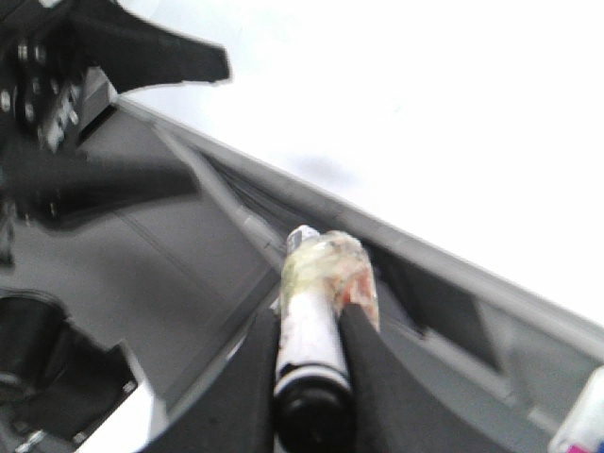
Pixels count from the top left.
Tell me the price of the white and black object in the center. Can't tell from the photo.
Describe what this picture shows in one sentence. A blurry close-up shows dark gripper fingers at the left, a white and black object with a crumpled-looking pale top in the center, and a bright white surface with a grey edge behind it.
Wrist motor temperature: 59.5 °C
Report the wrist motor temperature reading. 59.5 °C
Which is the closer of the two, the point near (310, 331) or the spot at (103, 71)? the point near (310, 331)
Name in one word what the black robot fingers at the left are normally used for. Gripping
